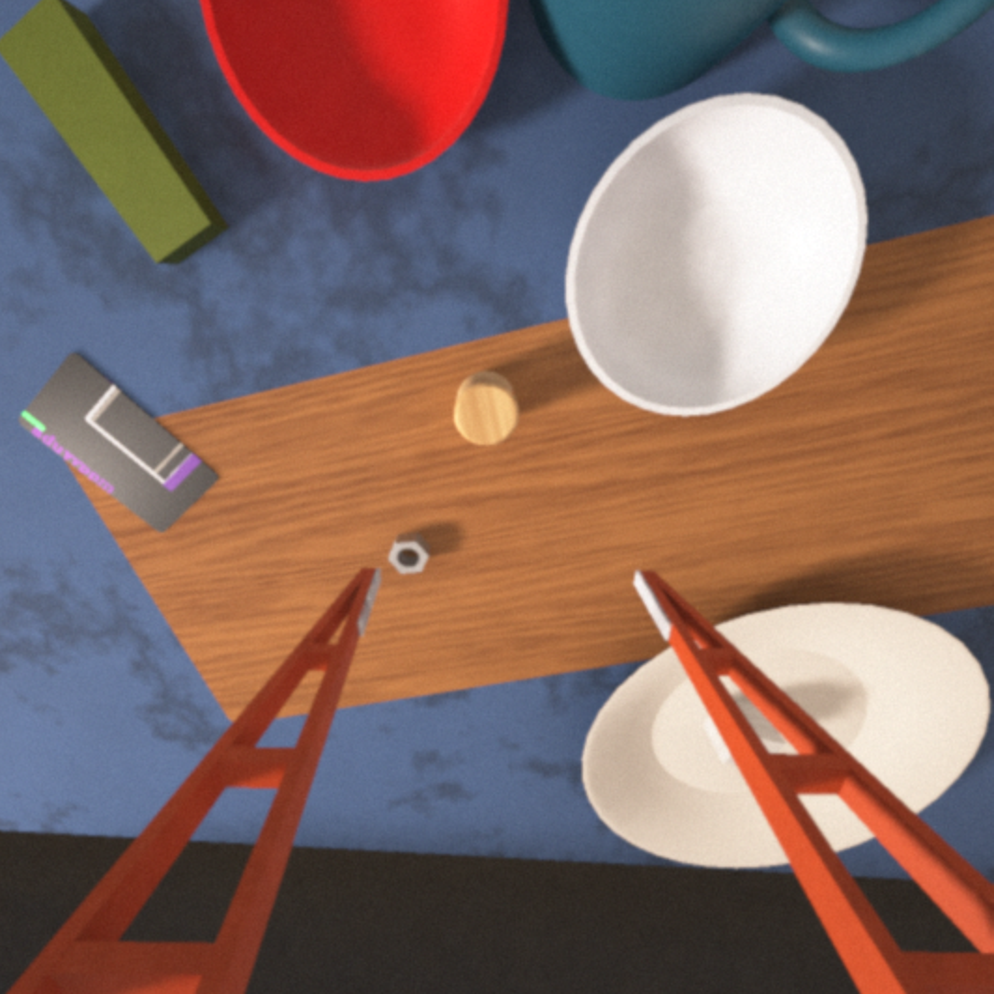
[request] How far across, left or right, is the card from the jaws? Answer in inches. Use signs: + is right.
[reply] -7.5
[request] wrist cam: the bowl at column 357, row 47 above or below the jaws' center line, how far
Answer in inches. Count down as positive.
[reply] -6.1
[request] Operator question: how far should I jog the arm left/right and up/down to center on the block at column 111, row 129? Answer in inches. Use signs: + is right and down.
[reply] (-5.6, -5.0)
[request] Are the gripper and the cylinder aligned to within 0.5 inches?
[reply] no
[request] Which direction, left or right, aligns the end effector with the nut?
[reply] left
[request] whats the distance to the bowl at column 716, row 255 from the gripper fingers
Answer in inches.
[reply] 6.5
